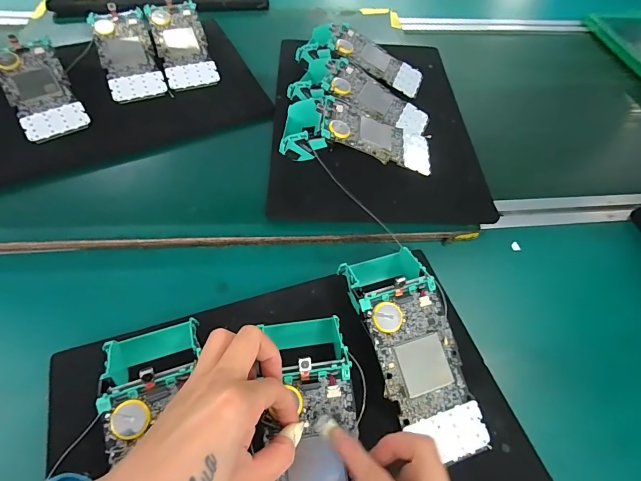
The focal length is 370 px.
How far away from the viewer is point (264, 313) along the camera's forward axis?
34.0 cm

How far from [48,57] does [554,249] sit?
64.9 centimetres

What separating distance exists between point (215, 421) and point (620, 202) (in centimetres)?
53.1

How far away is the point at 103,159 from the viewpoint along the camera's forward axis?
0.43 m

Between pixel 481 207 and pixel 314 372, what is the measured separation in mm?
264

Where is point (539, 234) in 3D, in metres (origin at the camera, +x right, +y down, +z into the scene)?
(0.245, -0.007, 0.413)

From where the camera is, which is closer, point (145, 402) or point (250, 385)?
point (250, 385)

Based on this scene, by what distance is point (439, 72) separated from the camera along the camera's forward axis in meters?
0.55

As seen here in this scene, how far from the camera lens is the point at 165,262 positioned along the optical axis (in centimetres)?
38.0

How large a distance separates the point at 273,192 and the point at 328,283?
0.12m

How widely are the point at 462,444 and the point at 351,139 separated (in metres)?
0.30

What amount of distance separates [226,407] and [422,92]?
1.573 ft

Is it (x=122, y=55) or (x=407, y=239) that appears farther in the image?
(x=122, y=55)

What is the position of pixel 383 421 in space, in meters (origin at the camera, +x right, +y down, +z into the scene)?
(0.048, 0.138, 0.281)

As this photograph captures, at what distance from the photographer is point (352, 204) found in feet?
1.31

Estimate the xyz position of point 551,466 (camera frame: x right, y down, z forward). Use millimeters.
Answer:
(197, 193, 315)

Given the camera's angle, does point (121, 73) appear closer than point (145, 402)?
No

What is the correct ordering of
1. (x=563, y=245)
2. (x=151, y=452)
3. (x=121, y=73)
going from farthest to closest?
(x=121, y=73) → (x=563, y=245) → (x=151, y=452)

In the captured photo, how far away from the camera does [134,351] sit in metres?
0.30

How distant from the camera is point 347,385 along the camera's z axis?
0.27 m

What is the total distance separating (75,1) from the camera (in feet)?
2.02

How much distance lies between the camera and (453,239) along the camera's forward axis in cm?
40.4

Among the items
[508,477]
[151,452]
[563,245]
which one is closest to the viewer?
[151,452]
